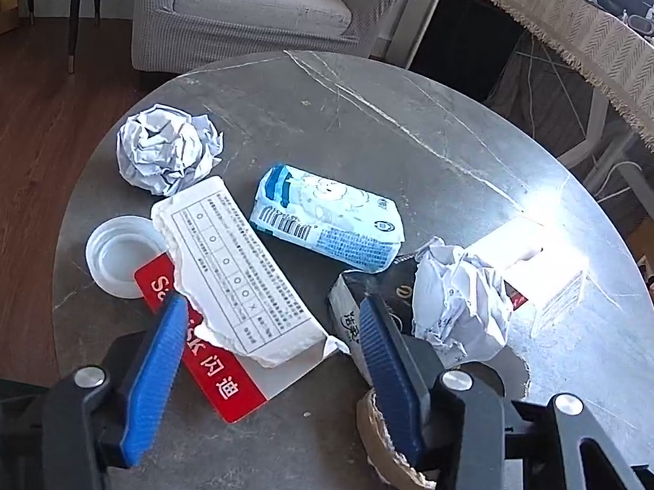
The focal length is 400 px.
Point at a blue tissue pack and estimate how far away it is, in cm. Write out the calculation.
Position in the image: (340, 221)
Opposite edges: (256, 194), (401, 243)
Size in pixels = sqrt((401 - 256)^2 + (243 - 194)^2) = 153 px
Actual size: about 7.4 cm
Depth = focal length * actual size / size in pixels = 400 * 7.4 / 153 = 19.3 cm
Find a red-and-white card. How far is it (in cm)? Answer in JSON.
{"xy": [234, 383], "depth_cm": 13.8}
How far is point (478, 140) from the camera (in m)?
0.347
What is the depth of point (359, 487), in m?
0.129
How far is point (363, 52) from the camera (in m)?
1.093
